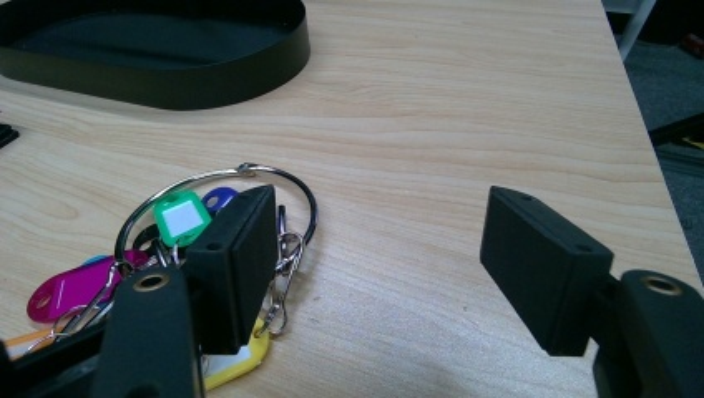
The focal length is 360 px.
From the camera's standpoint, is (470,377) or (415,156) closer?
(470,377)

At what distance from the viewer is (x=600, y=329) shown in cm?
6.7

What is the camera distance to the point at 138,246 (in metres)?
0.164

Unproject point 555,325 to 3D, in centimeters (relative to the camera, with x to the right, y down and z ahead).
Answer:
(4.1, 2.6, 7.3)

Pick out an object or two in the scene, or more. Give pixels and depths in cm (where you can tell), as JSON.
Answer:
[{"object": "ring", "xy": [249, 171]}, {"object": "green tag", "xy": [183, 218], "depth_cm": 16.5}]

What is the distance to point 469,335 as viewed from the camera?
0.435 ft

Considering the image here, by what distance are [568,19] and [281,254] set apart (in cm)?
34.0

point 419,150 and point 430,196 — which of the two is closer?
point 430,196

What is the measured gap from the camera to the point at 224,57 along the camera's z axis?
29.7 centimetres

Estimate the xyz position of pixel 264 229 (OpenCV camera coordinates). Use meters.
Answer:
(-0.022, 0.008, 0.092)

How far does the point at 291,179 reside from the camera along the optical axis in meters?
0.185

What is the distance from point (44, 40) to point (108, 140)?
0.212 m

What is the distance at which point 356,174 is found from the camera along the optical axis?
0.194 m

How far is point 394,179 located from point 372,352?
0.090 meters

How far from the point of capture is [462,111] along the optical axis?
230 millimetres

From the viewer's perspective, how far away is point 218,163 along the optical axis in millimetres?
206

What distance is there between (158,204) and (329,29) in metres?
0.231

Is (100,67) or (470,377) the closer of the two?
(470,377)
